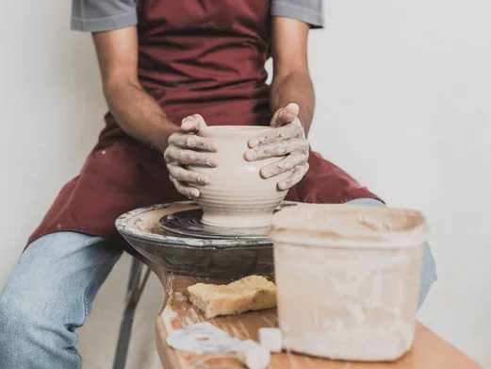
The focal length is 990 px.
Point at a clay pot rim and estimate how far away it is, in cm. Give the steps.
Position in the image: (232, 129)
Opposite edges: (200, 131), (270, 127)
Size in pixels = sqrt((270 - 200)**2 + (131 - 127)**2) = 70 px
Real size ~ 11.1 cm
Distance = focal length * real size / size in pixels = 990 * 11.1 / 70 = 157.0 cm
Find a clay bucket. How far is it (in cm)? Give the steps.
Position in the image: (348, 279)
Opposite edges: (333, 206), (365, 359)
Size in pixels = sqrt((365 - 333)**2 + (359 - 206)**2) = 156 px
Real size ~ 18.7 cm
Distance = focal length * real size / size in pixels = 990 * 18.7 / 156 = 118.7 cm
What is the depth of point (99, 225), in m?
1.851
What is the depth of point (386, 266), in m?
1.176
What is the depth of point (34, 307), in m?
1.712
